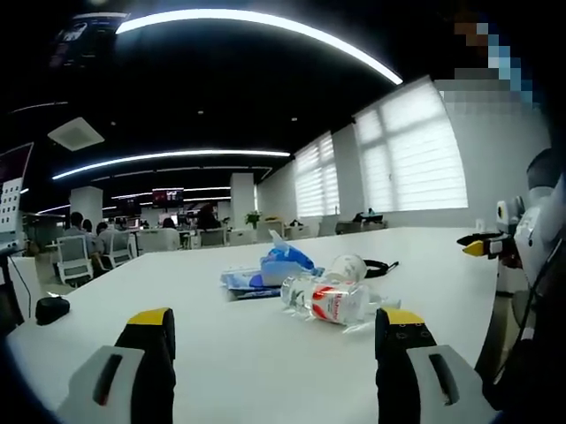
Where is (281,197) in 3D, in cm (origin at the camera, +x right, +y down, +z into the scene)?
(5.9, -78.6, 557.7)

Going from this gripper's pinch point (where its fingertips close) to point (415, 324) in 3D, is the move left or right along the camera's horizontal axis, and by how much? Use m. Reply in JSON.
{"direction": "right", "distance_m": 0.073}

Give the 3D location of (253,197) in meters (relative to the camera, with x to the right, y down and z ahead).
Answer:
(-0.751, -0.751, 5.291)

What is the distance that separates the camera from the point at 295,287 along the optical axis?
0.894 feet

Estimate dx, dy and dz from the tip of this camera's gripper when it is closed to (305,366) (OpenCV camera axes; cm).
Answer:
(2.9, 9.4, 2.4)

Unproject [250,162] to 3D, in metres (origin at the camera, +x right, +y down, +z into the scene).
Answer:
(-0.832, -1.747, 5.155)

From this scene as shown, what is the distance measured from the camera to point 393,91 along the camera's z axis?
192.6 centimetres

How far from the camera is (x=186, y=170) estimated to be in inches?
185.45

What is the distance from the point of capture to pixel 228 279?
39.1 centimetres

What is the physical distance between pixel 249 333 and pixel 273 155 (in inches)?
192.85

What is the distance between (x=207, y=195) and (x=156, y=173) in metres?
1.709

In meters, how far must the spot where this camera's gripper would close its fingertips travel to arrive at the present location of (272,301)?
0.219

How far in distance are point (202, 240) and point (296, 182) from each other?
9.980ft

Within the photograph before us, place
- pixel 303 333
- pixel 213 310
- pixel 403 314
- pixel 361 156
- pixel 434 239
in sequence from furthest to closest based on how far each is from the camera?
pixel 361 156 > pixel 434 239 > pixel 213 310 > pixel 303 333 > pixel 403 314

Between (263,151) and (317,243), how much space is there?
3976mm

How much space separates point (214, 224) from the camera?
309.2 cm

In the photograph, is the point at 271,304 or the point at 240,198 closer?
the point at 271,304

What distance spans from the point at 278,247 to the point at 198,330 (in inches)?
10.52

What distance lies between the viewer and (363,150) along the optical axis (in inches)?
108.33

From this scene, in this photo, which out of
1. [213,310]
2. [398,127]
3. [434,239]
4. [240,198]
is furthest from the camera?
[240,198]

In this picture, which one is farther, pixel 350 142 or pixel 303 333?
pixel 350 142

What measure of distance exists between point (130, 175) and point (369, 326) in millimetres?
5766

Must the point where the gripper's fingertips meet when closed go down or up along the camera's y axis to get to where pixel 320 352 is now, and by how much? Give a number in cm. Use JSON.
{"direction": "down", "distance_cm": 9.2}

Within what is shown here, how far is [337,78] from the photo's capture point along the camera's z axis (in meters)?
2.115

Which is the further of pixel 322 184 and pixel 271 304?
pixel 322 184

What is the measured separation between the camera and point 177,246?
2.409 metres

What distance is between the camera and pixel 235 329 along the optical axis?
0.753 feet
